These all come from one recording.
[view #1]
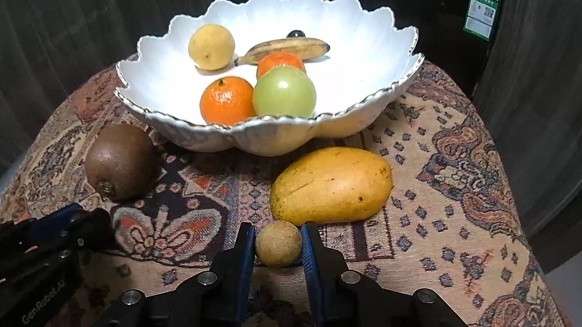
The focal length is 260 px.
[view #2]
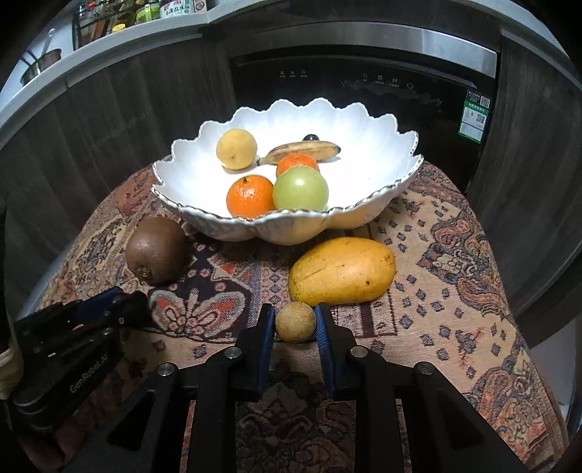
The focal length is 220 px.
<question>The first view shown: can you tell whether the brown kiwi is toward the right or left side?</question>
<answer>left</answer>
